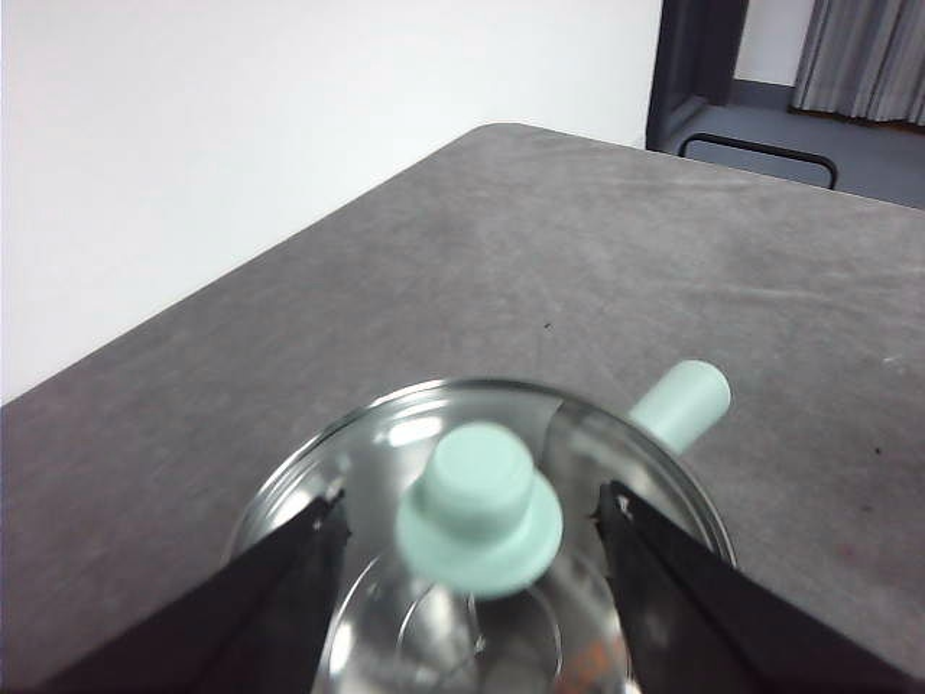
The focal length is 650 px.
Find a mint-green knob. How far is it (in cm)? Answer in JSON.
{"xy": [480, 519], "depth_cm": 18.2}
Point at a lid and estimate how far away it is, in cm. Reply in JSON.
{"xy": [406, 632], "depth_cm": 24.4}
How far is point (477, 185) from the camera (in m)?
0.74
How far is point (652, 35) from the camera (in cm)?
125.2
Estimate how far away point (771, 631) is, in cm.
7.4
